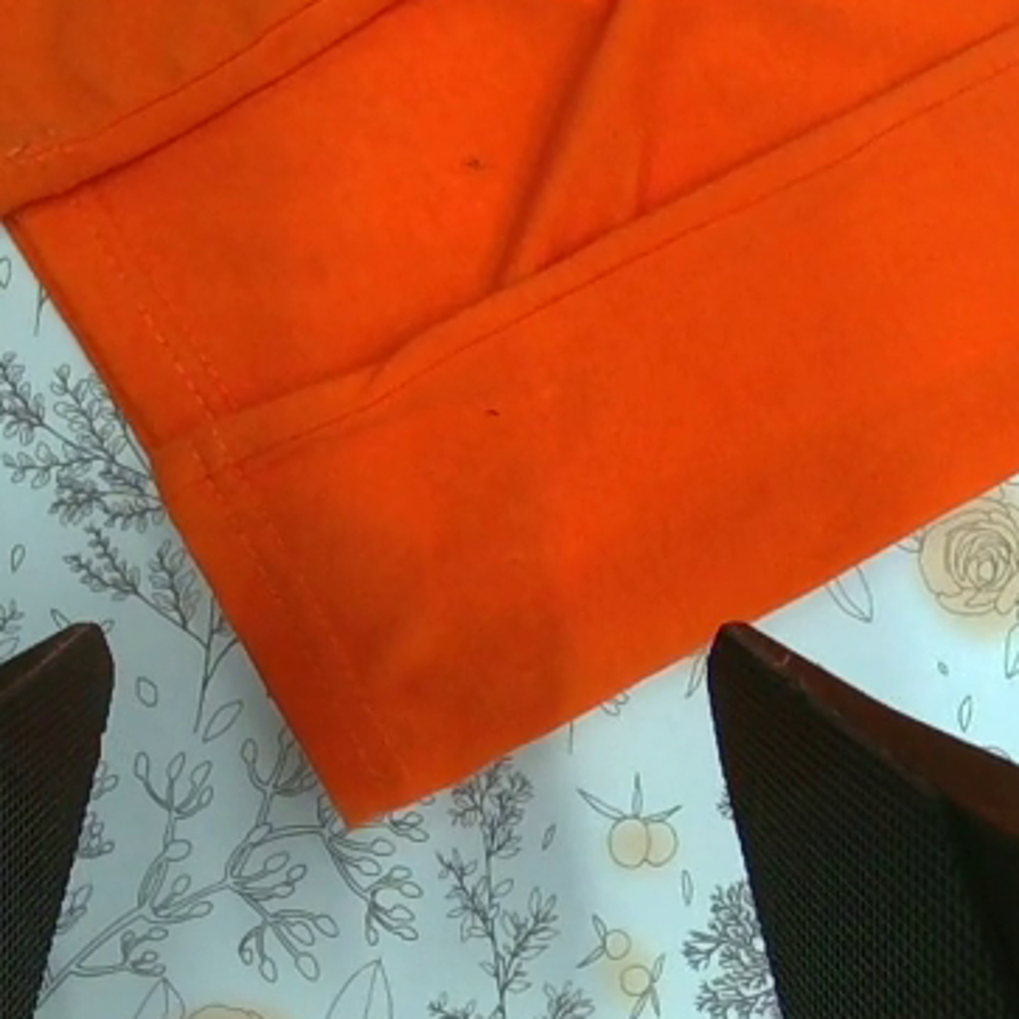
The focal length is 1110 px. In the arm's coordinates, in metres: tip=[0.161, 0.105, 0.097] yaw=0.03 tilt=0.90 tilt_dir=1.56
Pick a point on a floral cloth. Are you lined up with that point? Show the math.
Floral cloth: at (506, 975)
Where the gripper would land if lowered vertically: (393, 610)
Error right in the picture: about 0.025 m
Error up in the picture: about -0.080 m
Picture right, in the arm's axes = (cos(yaw), sin(yaw)) = (cos(0.03), sin(0.03)) = (1.000, 0.030)
Picture up, in the arm's axes = (-sin(yaw), cos(yaw)) = (-0.030, 1.000)
Move = error right * picture right + error up * picture up = 0.025 * (1.000, 0.030) + (-0.080) * (-0.030, 1.000) = (0.027, -0.079) m
Goal = tip + move = (0.161, 0.105) + (0.027, -0.079) = (0.188, 0.026) m
Length of the move = sqrt(0.027^2 + (-0.079)^2) = 0.083 m
Lined up (within 0.02 m)? 0.083 >= 0.02, so no
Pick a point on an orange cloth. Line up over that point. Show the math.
Orange cloth: at (568, 228)
Where the gripper would land if lowered vertically: (393, 610)
Error right in the picture: about 0.036 m
Error up in the picture: about 0.081 m
Picture right, in the arm's axes = (cos(yaw), sin(yaw)) = (cos(0.03), sin(0.03)) = (1.000, 0.030)
Picture up, in the arm's axes = (-sin(yaw), cos(yaw)) = (-0.030, 1.000)
Move = error right * picture right + error up * picture up = 0.036 * (1.000, 0.030) + 0.081 * (-0.030, 1.000) = (0.034, 0.082) m
Goal = tip + move = (0.161, 0.105) + (0.034, 0.082) = (0.195, 0.187) m
Length of the move = sqrt(0.034^2 + 0.082^2) = 0.089 m
Lined up already (within 0.02 m)? 0.089 >= 0.02, so no
